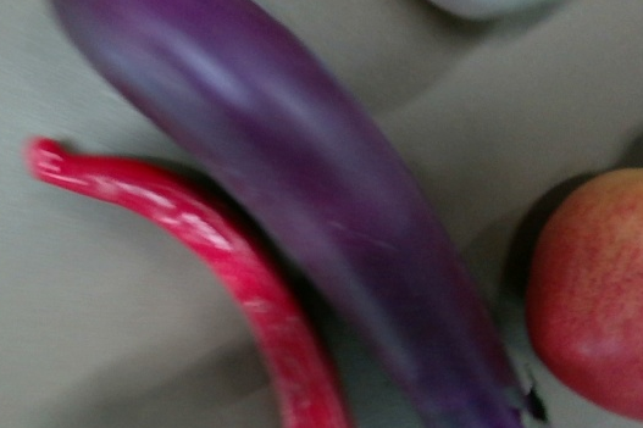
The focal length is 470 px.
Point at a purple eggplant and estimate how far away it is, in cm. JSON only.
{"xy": [208, 66], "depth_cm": 10.0}
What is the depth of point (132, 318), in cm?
15.7
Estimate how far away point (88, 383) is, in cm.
16.2
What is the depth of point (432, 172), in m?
0.152
